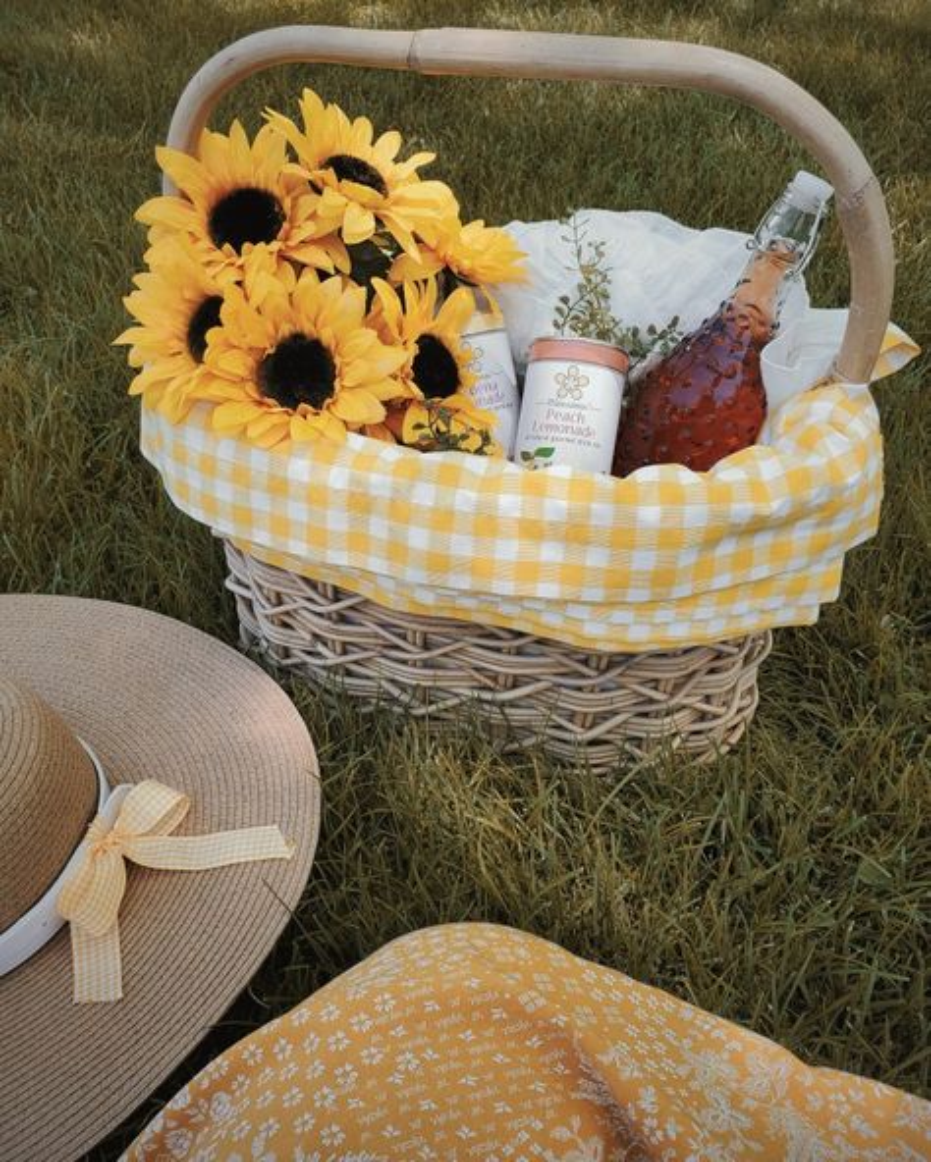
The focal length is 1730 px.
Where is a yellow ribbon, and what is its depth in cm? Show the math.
Pixel: (150, 852)
Edge pixels: (71, 941), (275, 827)
Size in the image = √((275 − 71)² + (941 − 827)²) = 234 px
Actual size ≈ 12.3 cm
Distance from the camera = focal length × actual size / size in the image = 1730 × 12.3 / 234 = 90.9 cm
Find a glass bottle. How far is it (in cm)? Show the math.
Pixel: (723, 352)
Edge pixels: (625, 474), (825, 183)
Size in the image = √((825 − 625)² + (474 − 183)²) = 353 px
Actual size ≈ 22.0 cm
Distance from the camera = focal length × actual size / size in the image = 1730 × 22.0 / 353 = 107.8 cm
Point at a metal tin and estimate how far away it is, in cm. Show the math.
Pixel: (493, 375)
Edge pixels: (480, 313), (509, 458)
Size in the image = √((509 − 480)² + (458 − 313)²) = 148 px
Actual size ≈ 9.5 cm
Distance from the camera = focal length × actual size / size in the image = 1730 × 9.5 / 148 = 111.0 cm
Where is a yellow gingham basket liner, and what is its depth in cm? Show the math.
Pixel: (560, 527)
Edge pixels: (171, 497), (873, 527)
Size in the image = √((873 − 171)² + (527 − 497)²) = 703 px
Actual size ≈ 39.0 cm
Distance from the camera = focal length × actual size / size in the image = 1730 × 39.0 / 703 = 96.0 cm
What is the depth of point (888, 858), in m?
1.031
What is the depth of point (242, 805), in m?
0.959
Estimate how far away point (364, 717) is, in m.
1.096
